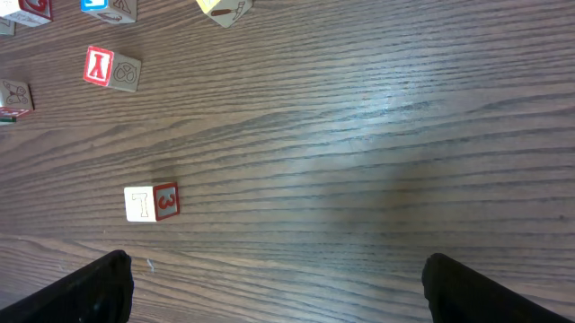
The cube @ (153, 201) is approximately 2.9 centimeters in width.
